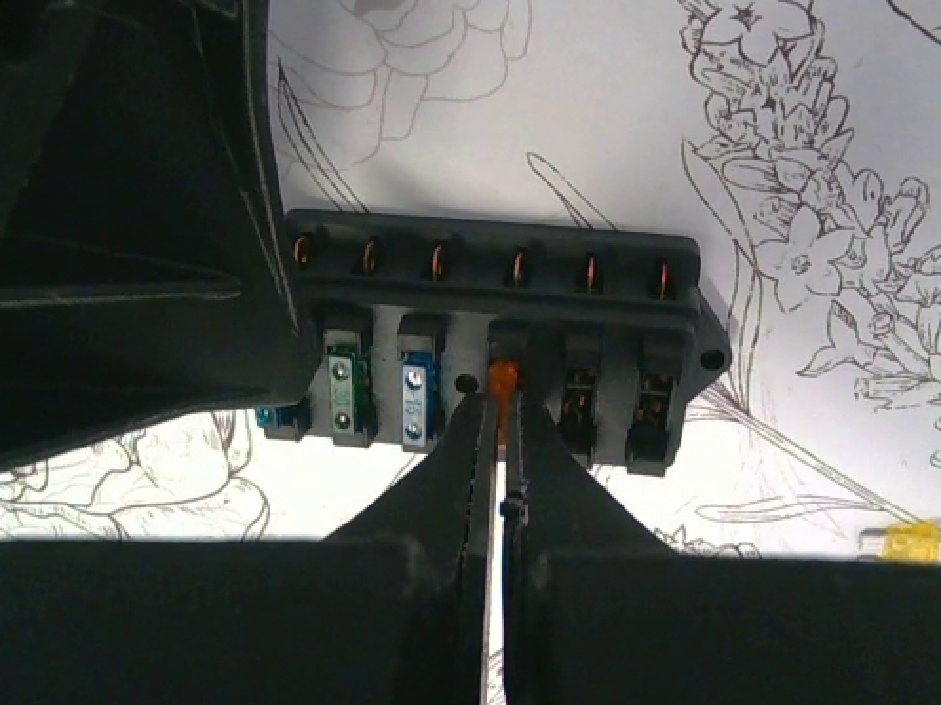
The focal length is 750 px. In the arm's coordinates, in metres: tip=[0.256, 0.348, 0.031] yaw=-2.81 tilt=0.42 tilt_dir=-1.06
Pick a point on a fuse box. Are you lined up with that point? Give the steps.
Fuse box: pixel (495, 316)
Spot straight below the gripper: (498, 330)
Error right in the image: about 0.001 m
Error up in the image: about 0.016 m
Image right, in the arm's axes = (cos(yaw), sin(yaw)) = (cos(-2.81), sin(-2.81)) = (-0.946, -0.326)
Image up, in the arm's axes = (-sin(yaw), cos(yaw)) = (0.326, -0.946)
Move = error right * image right + error up * image up = 0.001 * (-0.946, -0.326) + 0.016 * (0.326, -0.946) = (0.004, -0.015) m
Target = tip + move = (0.256, 0.348) + (0.004, -0.015) = (0.260, 0.333) m
Length of the move = sqrt(0.004^2 + (-0.015)^2) = 0.016 m
Lined up (within 0.02 m)? 0.016 < 0.02, so yes
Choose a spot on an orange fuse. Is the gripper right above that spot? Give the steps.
Orange fuse: pixel (504, 377)
Spot straight below the gripper: (498, 330)
Error right in the image: about 0.004 m
Error up in the image: about 0.006 m (measured in the arm's xy plane; from this camera angle, the point appears below the landing spot)
Image right, in the arm's axes = (cos(yaw), sin(yaw)) = (cos(-2.81), sin(-2.81)) = (-0.946, -0.326)
Image up, in the arm's axes = (-sin(yaw), cos(yaw)) = (0.326, -0.946)
Move = error right * image right + error up * image up = 0.004 * (-0.946, -0.326) + 0.006 * (0.326, -0.946) = (-0.002, -0.007) m
Target = tip + move = (0.256, 0.348) + (-0.002, -0.007) = (0.254, 0.341) m
Length of the move = sqrt((-0.002)^2 + (-0.007)^2) = 0.007 m
Lined up (within 0.02 m)? 0.007 < 0.02, so yes
